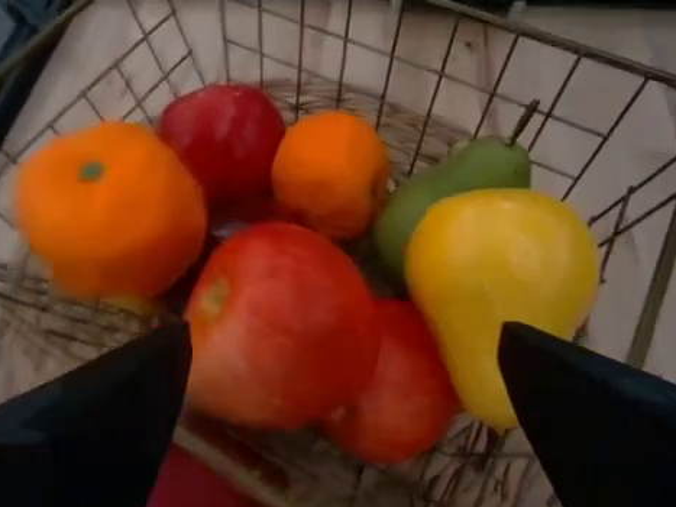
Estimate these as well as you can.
Which way is the apple seen at (278, 326), left or right of the gripper jaws? -> left
how far do I still have to push forward to be even with the apple seen at (278, 326)
Report lengths in millimeters. -> 40
